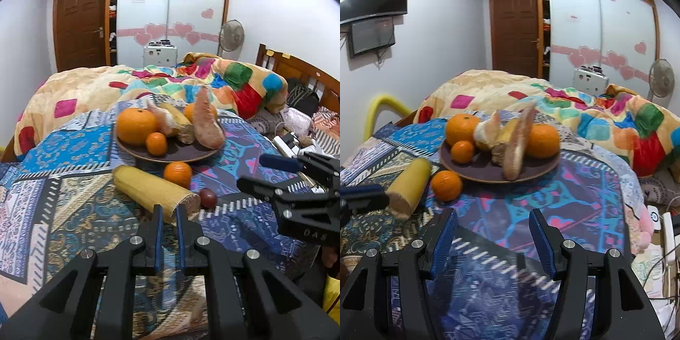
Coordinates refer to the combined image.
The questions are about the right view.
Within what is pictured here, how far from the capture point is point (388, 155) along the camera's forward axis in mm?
267

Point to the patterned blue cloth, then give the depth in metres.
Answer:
(562, 199), 0.199 metres

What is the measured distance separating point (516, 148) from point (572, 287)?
0.499 ft

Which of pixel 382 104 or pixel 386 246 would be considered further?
pixel 382 104

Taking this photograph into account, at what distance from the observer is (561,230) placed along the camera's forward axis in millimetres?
164

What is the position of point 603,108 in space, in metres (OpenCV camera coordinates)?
(0.567, -0.363, 0.805)

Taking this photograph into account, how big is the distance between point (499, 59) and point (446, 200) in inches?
112.05

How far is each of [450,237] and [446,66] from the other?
2.055 metres

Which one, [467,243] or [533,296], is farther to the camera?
[467,243]

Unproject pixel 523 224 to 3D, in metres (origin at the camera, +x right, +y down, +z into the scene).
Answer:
(0.015, 0.058, 0.170)

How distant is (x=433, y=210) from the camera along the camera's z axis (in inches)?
6.90

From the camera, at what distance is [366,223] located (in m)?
0.140

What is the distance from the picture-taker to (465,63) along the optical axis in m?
1.841

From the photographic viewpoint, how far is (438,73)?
145.4 centimetres

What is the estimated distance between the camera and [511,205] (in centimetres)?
18.8

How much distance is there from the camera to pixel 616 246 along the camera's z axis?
14.1 centimetres

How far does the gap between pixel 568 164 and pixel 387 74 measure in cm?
147.1
